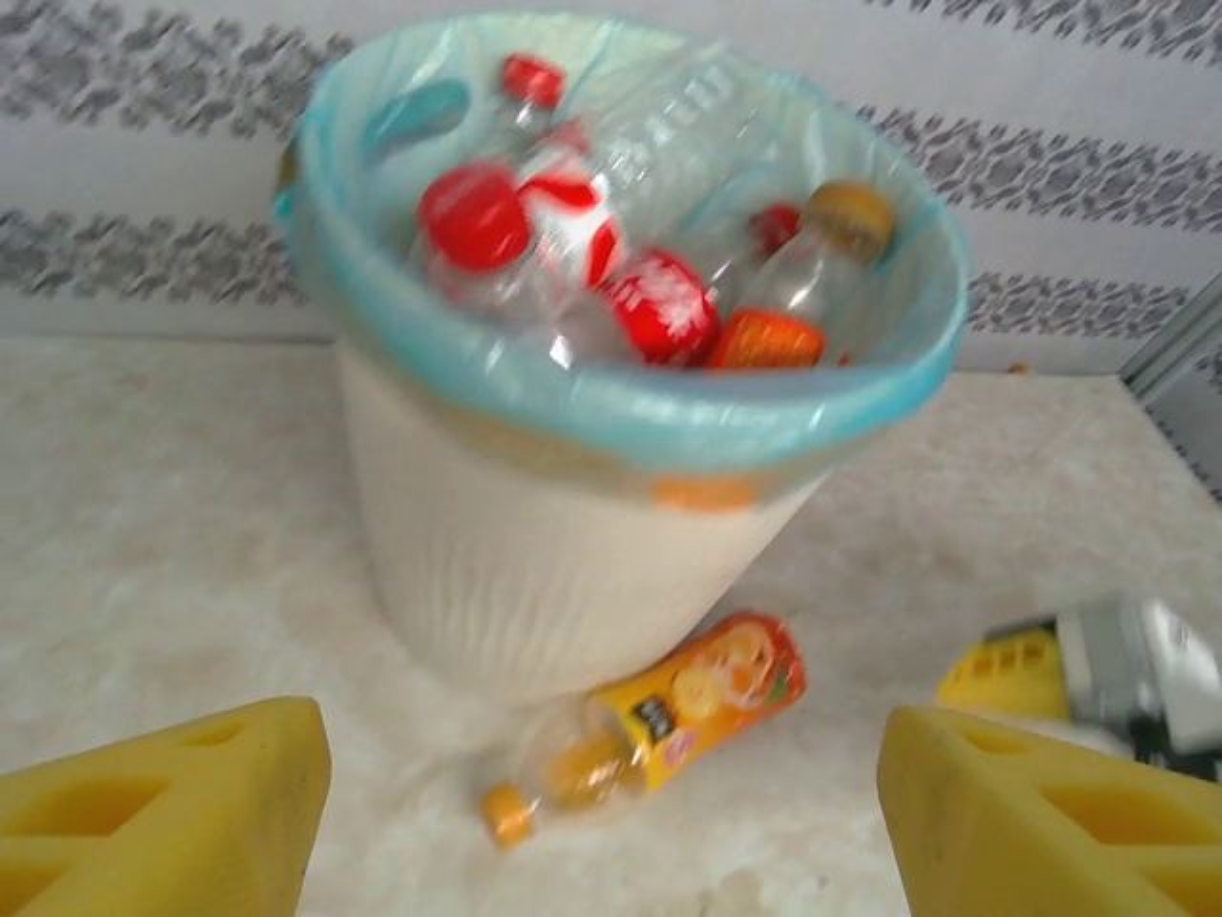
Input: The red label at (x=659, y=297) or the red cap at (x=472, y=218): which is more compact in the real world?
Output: the red cap
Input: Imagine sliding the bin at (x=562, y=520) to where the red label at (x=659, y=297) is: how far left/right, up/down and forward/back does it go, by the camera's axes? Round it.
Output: 4cm to the right, then 10cm up, then 7cm forward
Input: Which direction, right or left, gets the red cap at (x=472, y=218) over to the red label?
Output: right
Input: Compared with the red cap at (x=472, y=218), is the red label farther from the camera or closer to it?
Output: farther
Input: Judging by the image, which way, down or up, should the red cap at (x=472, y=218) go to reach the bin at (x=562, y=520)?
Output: down
